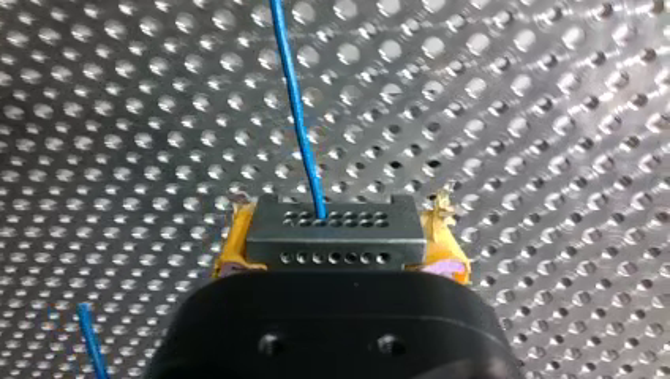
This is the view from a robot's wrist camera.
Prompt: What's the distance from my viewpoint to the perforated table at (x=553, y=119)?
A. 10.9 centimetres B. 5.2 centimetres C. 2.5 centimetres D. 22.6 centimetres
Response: D

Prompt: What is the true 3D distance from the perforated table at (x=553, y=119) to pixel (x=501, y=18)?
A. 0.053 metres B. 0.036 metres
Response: A

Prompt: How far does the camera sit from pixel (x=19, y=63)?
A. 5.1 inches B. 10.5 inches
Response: B

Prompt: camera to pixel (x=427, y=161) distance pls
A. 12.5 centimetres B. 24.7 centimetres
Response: B

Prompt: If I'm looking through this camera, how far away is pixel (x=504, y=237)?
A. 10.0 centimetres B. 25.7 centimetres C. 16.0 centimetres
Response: B

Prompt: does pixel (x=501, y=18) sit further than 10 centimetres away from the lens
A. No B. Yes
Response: B

